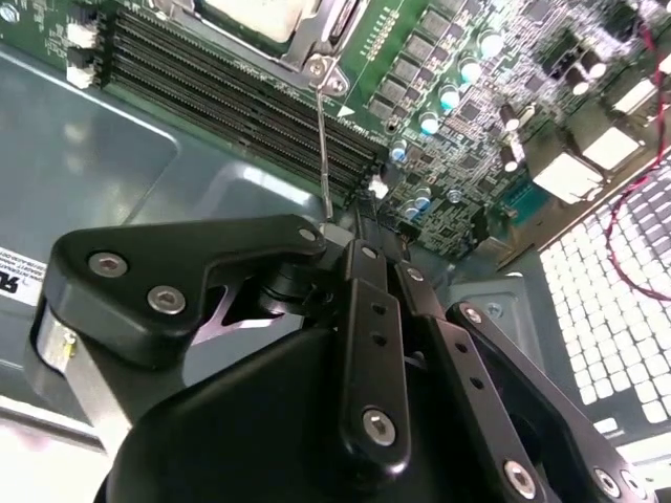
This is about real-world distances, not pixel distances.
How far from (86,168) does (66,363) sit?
0.135m

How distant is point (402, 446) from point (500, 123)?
0.171 m

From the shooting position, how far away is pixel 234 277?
0.095 metres

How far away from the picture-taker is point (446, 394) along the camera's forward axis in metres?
0.080

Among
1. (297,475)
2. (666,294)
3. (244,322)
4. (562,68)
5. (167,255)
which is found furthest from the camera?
(562,68)

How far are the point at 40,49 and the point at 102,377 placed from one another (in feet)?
0.676

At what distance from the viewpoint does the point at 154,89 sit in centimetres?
20.2

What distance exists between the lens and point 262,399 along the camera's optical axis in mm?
66

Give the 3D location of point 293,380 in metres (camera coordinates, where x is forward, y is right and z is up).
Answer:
(0.072, -0.007, -0.023)

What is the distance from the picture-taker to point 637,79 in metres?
0.159

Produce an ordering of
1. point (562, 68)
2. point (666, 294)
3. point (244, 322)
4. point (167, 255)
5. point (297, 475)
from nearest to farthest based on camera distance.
point (297, 475), point (167, 255), point (244, 322), point (666, 294), point (562, 68)

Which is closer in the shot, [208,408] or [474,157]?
[208,408]

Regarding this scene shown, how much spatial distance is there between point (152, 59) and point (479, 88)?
0.149 meters

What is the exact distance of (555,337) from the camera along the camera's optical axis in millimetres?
165

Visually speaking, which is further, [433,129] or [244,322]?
[433,129]

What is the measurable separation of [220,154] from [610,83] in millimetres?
184

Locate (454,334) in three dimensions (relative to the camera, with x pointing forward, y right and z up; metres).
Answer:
(0.095, 0.028, -0.020)

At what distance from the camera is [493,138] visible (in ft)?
0.647

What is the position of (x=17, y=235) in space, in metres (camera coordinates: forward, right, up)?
(0.148, -0.114, 0.005)

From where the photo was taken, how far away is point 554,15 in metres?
0.159

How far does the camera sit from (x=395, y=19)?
0.550ft

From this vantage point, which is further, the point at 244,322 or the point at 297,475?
the point at 244,322

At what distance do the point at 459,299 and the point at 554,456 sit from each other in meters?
0.113
